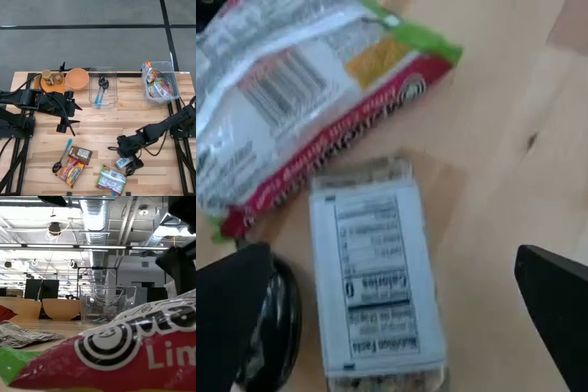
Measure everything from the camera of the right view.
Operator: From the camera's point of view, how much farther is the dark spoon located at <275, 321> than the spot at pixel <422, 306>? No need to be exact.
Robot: It's 1 in farther away.
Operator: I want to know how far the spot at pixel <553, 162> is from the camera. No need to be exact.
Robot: About 6 in.
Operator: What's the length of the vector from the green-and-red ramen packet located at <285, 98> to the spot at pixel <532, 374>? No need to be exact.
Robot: It comes to 6 in.
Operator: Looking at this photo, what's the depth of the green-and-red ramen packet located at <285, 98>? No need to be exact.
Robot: 6 in or so.
